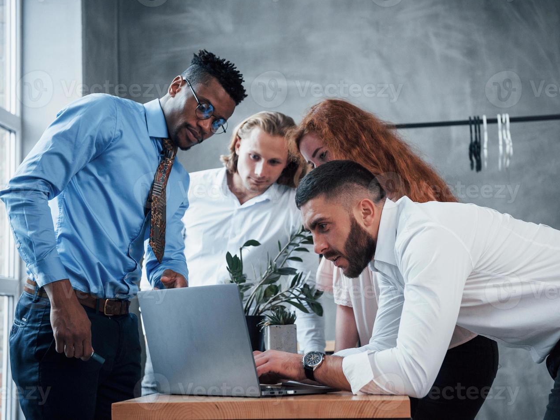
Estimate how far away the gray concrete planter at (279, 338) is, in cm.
181.0
